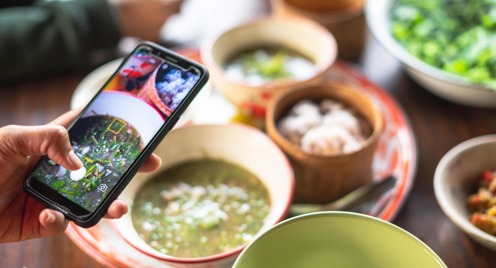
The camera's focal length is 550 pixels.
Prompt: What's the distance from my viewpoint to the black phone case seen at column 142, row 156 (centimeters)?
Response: That's 41.3 centimeters.

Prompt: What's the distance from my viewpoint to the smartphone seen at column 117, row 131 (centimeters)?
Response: That's 42.4 centimeters.

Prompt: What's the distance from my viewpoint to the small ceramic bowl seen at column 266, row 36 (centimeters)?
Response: That's 62.9 centimeters.

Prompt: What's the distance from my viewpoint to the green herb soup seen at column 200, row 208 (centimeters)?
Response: That's 46.8 centimeters.

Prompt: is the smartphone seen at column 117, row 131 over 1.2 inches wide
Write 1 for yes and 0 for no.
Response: 1

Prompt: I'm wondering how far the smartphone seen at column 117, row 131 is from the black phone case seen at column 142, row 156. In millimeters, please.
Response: About 30 millimeters apart.

